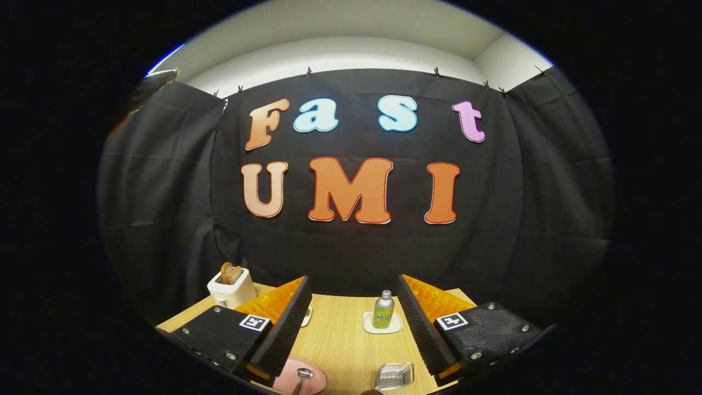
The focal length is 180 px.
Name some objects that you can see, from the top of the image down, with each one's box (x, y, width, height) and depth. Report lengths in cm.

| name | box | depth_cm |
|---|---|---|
| blue letter | [378, 95, 39, 37] | 72.6 |
| orange letter | [245, 98, 45, 52] | 78.6 |
| blue letter | [293, 98, 45, 34] | 75.7 |
| pink letter | [452, 101, 33, 42] | 68.9 |
| orange letter | [309, 157, 84, 67] | 75.7 |
| orange letter | [424, 162, 36, 62] | 72.9 |
| orange letter | [241, 162, 47, 56] | 80.9 |
| green bottle | [372, 290, 22, 39] | 45.6 |
| white square plate | [363, 312, 40, 22] | 48.8 |

